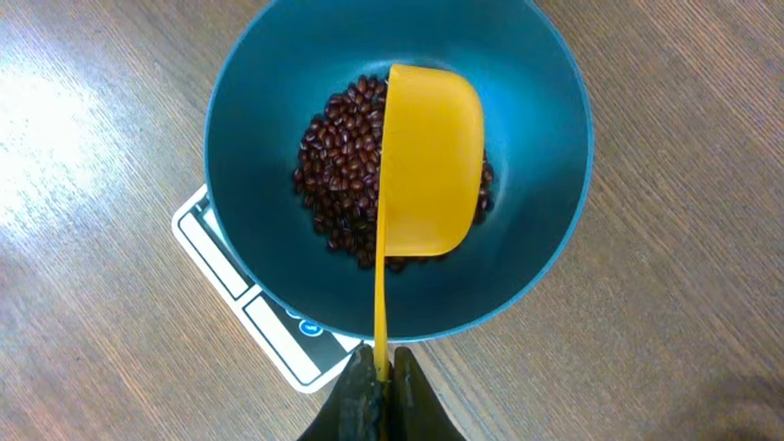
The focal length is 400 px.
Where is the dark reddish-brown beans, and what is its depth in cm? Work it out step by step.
Pixel: (333, 172)
Edge pixels: (331, 251), (342, 93)
Size in pixels = sqrt((342 - 331)^2 + (251 - 93)^2) = 158 px
Real size: about 9.3 cm
Depth = focal length * real size / size in pixels = 400 * 9.3 / 158 = 23.5 cm
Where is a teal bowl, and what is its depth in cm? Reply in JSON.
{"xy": [546, 116], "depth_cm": 18.8}
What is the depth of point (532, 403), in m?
0.264
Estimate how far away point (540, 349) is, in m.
0.264
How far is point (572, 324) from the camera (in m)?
0.263
